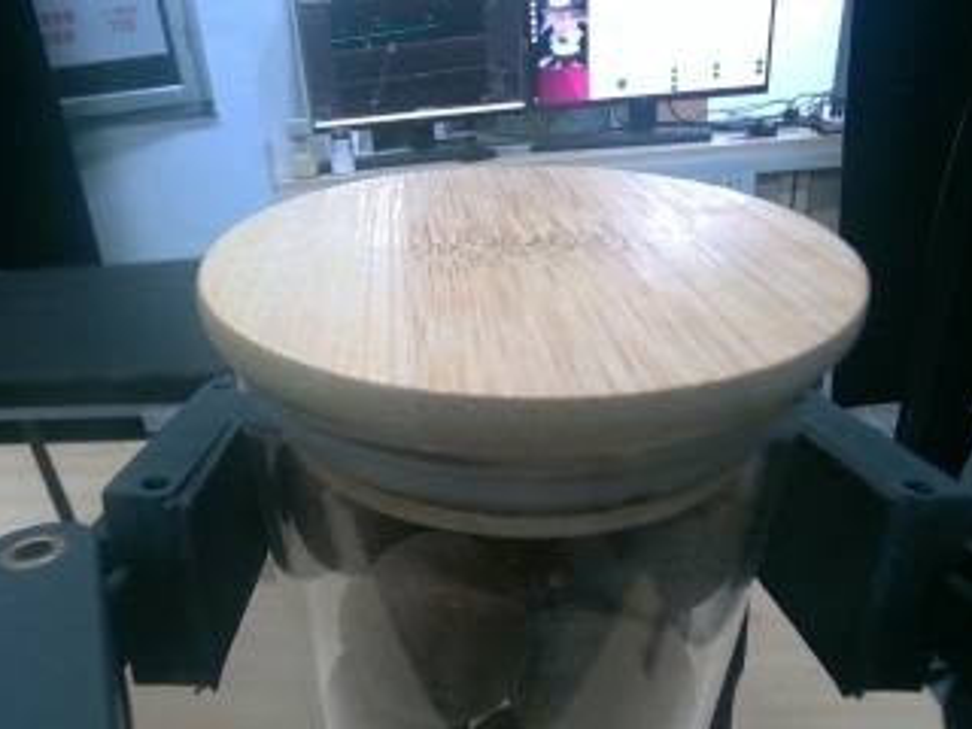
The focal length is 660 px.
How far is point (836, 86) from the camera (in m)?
1.626
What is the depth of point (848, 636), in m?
0.073
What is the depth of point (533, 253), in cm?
7.2
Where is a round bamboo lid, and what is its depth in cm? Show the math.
Location: (487, 311)
Edge pixels: (201, 312), (861, 312)
Span in pixels = 861 - 201 = 660 px
True span ~ 5.9 cm
Depth = focal length * true span / span in pixels = 660 * 5.9 / 660 = 5.9 cm
